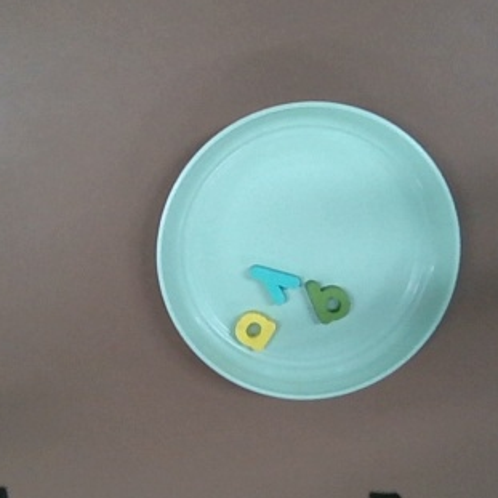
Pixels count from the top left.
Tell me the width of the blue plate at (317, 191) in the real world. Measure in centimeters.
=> 19.7 centimeters
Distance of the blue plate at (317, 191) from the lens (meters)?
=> 0.416 meters
